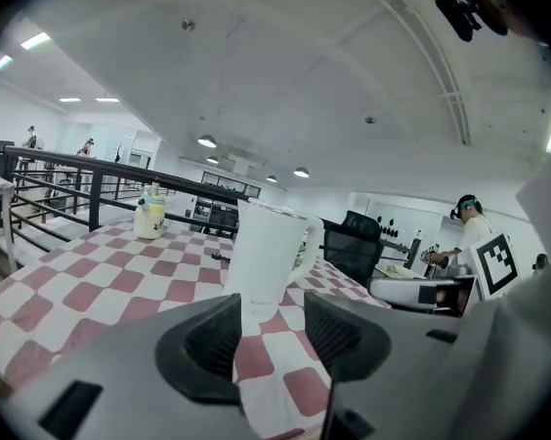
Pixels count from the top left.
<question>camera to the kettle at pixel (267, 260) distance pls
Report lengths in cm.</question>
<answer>The kettle at pixel (267, 260) sits about 26.8 centimeters away.</answer>
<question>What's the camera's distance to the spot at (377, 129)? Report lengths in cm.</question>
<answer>It's about 283.2 centimeters away.</answer>
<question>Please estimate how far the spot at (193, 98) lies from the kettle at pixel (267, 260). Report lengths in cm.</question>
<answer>Estimated: 490.7 centimeters.</answer>
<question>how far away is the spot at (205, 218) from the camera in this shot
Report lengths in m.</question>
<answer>The spot at (205, 218) sits about 7.035 meters away.</answer>
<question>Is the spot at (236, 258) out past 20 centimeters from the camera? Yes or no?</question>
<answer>Yes.</answer>
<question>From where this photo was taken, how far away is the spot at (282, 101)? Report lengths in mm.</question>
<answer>Maybe 2990 millimeters.</answer>
